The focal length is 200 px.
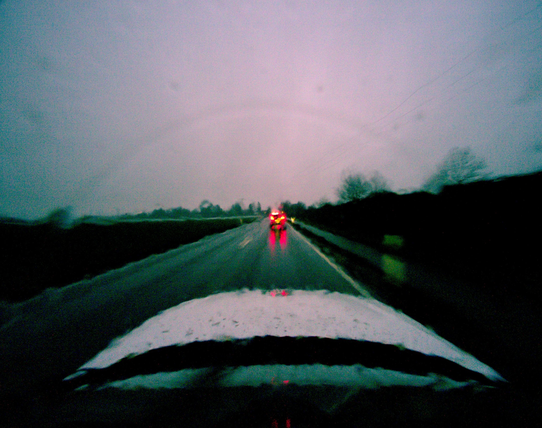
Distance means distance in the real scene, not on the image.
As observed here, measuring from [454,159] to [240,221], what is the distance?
32287 mm

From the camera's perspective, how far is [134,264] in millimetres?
7275

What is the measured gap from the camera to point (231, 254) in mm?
7933

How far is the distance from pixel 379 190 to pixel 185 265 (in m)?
31.5

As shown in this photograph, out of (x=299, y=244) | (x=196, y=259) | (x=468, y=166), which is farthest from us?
(x=468, y=166)

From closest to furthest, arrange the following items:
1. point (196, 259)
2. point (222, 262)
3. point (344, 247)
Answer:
1. point (222, 262)
2. point (196, 259)
3. point (344, 247)

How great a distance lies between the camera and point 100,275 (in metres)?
5.90

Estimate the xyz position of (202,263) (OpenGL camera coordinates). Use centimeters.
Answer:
(-234, -161, -658)

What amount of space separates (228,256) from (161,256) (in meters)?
3.34

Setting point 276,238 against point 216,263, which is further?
point 276,238

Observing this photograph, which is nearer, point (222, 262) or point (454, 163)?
point (222, 262)

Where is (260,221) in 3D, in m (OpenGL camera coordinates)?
(-1.55, -0.93, -21.57)

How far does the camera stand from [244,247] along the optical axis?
9849mm

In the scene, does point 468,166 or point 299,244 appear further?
point 468,166

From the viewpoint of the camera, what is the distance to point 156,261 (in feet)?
25.2

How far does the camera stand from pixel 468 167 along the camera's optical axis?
87.3 feet

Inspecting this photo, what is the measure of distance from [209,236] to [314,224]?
18.8 meters

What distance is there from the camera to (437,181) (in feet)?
88.1

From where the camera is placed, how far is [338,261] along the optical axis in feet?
22.1

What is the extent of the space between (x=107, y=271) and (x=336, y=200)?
25186 mm

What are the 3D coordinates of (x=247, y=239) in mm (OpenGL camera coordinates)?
(-1651, -1587, -12066)

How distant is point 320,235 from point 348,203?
14756 mm

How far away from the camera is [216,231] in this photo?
809 inches
